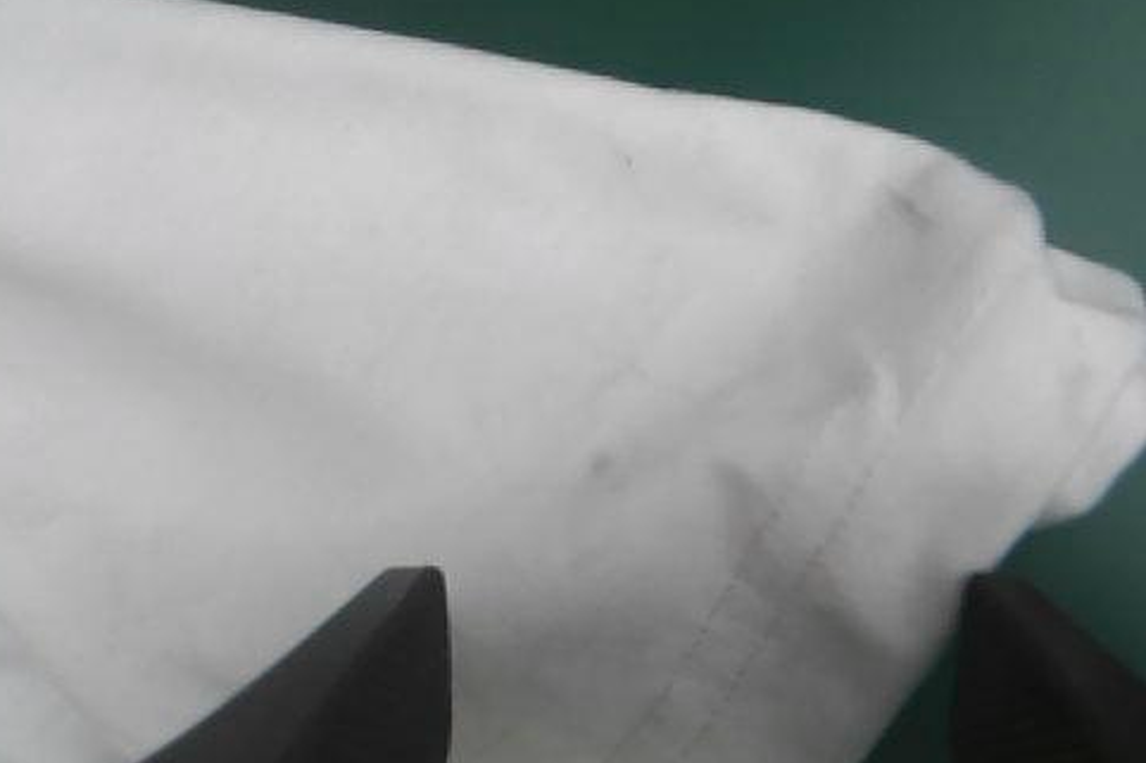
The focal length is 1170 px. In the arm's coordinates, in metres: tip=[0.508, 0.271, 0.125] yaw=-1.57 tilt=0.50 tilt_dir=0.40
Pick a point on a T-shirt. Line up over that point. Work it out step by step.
T-shirt: at (529, 357)
Spot straight below the gripper: (749, 615)
Offset right in the picture ≈ -0.026 m
Offset up in the picture ≈ 0.033 m
Picture right, in the arm's axes = (cos(yaw), sin(yaw)) = (cos(-1.57), sin(-1.57)) = (0.001, -1.000)
Picture up, in the arm's axes = (-sin(yaw), cos(yaw)) = (1.000, 0.001)
Move = offset right · picture right + offset up · picture up = -0.026 · (0.001, -1.000) + 0.033 · (1.000, 0.001) = (0.033, 0.026) m
Target = tip + move = (0.508, 0.271) + (0.033, 0.026) = (0.541, 0.297) m
Distance to move = √(0.033² + 0.026²) = 0.042 m
Lined up before the move (within 0.02 m)? 0.042 ≥ 0.02, so no
